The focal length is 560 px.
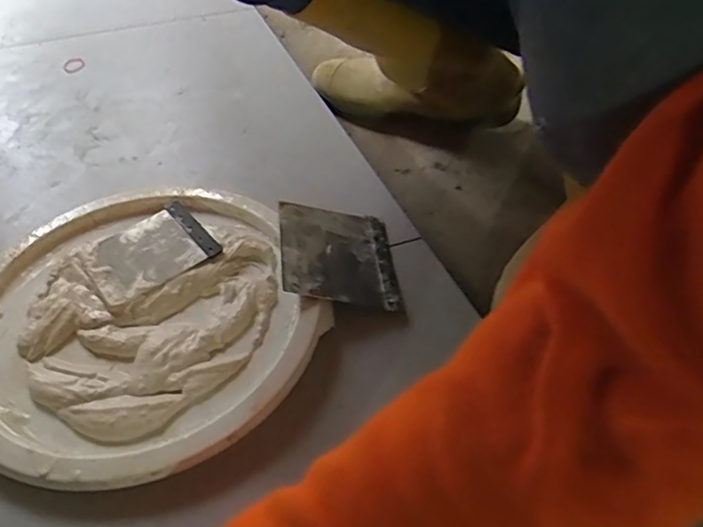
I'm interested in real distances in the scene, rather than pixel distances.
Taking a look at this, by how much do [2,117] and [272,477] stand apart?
58.5 cm

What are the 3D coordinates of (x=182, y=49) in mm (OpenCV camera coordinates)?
(-249, -315, 798)

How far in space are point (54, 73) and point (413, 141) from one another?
0.506m

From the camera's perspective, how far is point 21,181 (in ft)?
1.893

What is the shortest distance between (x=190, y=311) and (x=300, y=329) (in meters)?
0.100

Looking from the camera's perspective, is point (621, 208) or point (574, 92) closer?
point (621, 208)

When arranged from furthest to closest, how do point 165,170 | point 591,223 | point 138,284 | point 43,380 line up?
point 165,170, point 138,284, point 43,380, point 591,223

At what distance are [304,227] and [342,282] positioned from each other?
0.229ft

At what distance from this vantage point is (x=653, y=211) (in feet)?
0.517

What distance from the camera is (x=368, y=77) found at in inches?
27.46

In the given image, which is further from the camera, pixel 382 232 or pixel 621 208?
pixel 382 232

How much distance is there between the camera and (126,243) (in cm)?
48.5

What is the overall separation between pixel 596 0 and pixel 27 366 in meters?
0.437

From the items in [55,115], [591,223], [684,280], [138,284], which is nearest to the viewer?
[684,280]

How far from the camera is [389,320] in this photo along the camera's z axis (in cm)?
46.6

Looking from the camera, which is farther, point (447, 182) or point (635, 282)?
point (447, 182)

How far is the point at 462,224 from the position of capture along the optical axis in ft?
1.919

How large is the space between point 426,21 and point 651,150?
40.4 centimetres

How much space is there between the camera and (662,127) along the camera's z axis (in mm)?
164

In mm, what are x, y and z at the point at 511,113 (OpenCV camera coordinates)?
(190, -179, 681)

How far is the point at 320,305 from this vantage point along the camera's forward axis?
44.6cm

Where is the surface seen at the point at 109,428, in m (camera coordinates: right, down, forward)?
(-0.167, 0.114, 0.370)

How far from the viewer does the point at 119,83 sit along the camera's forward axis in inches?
28.66
